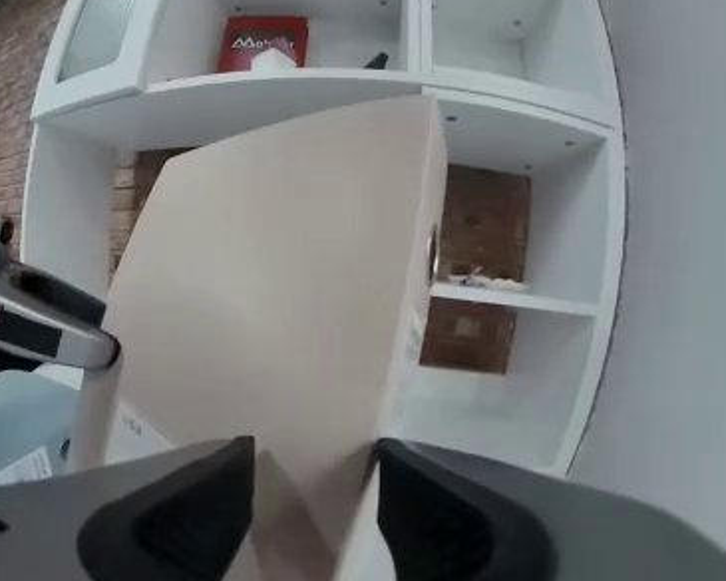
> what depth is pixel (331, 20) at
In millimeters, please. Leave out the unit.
544
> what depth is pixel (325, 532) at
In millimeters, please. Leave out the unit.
90
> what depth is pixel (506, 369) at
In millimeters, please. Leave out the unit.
609
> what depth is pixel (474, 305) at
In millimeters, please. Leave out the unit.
677
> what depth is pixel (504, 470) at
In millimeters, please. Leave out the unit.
69
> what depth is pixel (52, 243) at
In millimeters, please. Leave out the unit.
427
